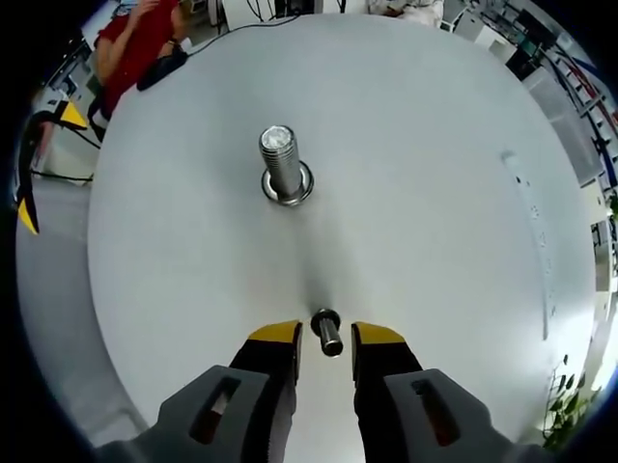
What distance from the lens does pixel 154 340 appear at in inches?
5.15

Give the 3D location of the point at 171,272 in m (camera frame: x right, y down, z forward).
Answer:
(-0.126, 0.032, 0.144)

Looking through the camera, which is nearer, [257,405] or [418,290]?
[257,405]

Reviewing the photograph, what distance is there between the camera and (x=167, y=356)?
128mm

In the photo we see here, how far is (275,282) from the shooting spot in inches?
5.69

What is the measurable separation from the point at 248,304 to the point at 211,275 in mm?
38

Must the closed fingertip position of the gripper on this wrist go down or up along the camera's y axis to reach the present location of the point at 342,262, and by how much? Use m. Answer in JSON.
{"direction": "up", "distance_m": 0.042}

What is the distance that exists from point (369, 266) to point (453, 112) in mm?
229

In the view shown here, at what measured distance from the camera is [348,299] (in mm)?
143

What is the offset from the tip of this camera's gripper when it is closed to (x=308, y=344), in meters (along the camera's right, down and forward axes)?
(-0.010, 0.019, 0.011)

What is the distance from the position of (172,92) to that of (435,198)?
1.213ft

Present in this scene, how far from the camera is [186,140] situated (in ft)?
0.554

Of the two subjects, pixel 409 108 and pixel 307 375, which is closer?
pixel 307 375

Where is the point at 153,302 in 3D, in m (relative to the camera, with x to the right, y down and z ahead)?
(-0.152, 0.062, 0.138)

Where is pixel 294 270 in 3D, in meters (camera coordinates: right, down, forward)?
(-0.016, 0.025, 0.146)

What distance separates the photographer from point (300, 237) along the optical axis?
15.1 centimetres

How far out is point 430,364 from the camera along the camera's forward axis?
131 mm

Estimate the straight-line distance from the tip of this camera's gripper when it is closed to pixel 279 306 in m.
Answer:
0.036

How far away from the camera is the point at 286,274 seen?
146 mm

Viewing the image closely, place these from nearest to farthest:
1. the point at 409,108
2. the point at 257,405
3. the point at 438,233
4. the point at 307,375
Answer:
the point at 257,405 → the point at 307,375 → the point at 438,233 → the point at 409,108

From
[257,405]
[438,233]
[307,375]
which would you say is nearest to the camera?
[257,405]

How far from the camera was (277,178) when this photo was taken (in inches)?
4.75

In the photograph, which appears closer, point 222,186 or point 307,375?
point 307,375

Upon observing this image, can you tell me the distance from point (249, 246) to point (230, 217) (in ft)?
0.096

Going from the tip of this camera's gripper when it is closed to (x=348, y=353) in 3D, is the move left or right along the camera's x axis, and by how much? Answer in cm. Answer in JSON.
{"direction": "right", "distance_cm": 2.0}

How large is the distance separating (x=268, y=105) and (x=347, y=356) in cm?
23.9

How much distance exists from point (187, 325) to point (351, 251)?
0.150 m
